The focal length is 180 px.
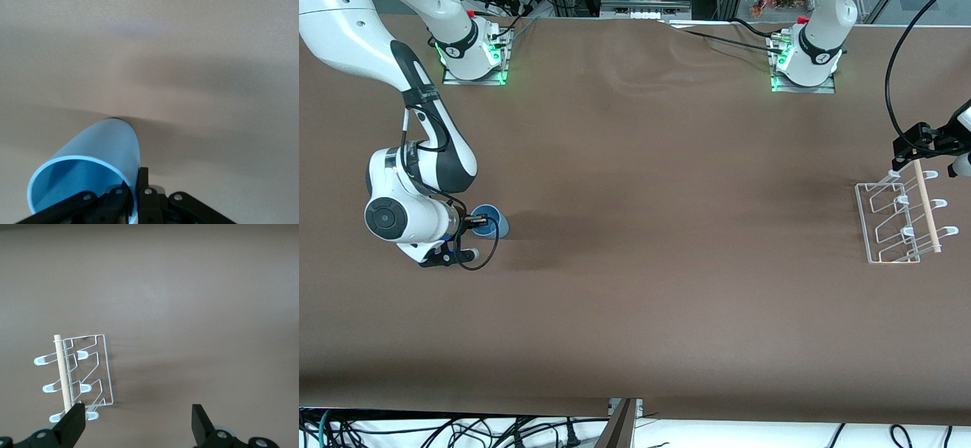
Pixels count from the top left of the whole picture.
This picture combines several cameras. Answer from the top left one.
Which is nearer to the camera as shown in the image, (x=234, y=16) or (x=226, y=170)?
(x=234, y=16)

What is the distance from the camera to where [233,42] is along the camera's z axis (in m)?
0.177

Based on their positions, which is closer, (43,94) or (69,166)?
(69,166)

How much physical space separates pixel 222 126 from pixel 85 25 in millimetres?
187

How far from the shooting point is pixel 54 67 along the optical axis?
193 mm

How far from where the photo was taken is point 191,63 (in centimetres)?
18.7

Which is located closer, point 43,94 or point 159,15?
point 159,15

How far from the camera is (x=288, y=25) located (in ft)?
0.557

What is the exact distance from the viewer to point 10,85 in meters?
0.204

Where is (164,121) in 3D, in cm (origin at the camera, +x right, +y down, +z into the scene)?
(1.7, 1.1, 21.7)

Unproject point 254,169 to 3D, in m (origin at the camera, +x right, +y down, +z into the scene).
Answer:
(0.141, 0.077, 0.243)

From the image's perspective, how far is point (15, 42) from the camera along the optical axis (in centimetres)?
18.4

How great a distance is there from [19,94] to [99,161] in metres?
0.157

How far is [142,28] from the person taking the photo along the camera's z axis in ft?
0.575

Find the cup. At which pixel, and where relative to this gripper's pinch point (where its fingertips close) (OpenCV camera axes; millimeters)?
[98, 154], offset (-26, -31, -38)

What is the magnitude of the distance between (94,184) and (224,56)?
0.620 feet

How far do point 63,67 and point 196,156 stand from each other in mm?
192

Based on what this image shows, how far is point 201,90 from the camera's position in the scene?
0.199 m
